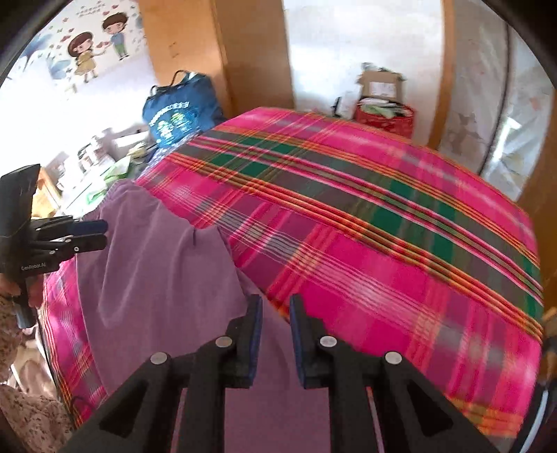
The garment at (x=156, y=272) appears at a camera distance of 7.7 inches.
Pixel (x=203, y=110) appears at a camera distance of 25.5 inches.
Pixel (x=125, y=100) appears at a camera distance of 39.1 inches.
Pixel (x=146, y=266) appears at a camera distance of 8.0 inches.
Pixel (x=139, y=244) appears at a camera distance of 9.0 inches.
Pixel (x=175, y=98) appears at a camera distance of 22.4 inches.
